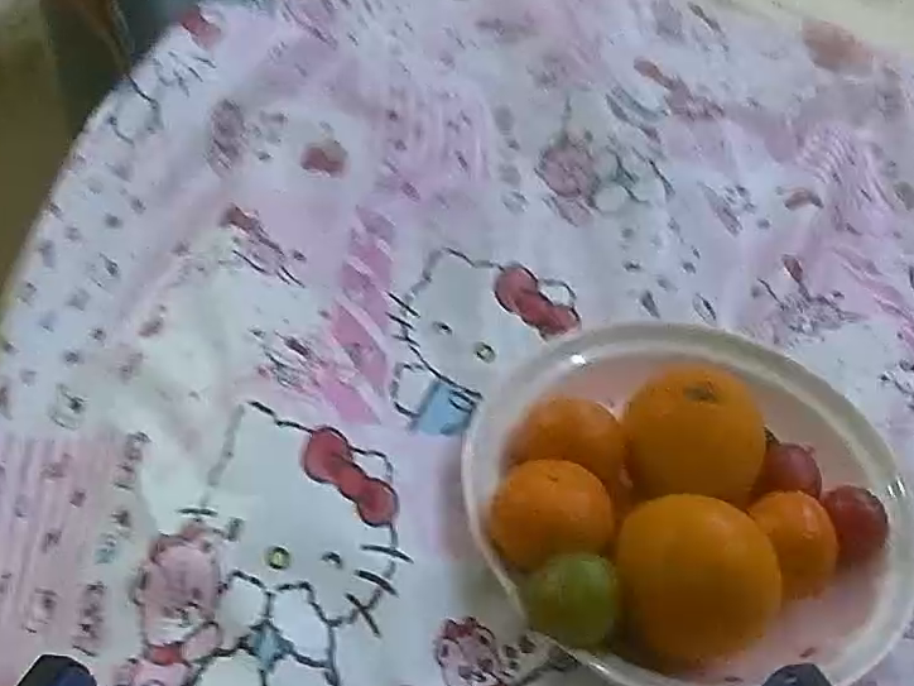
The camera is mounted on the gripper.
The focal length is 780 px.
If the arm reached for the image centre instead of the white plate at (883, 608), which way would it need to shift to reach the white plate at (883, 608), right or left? right
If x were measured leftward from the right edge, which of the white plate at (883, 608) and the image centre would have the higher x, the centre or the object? the centre
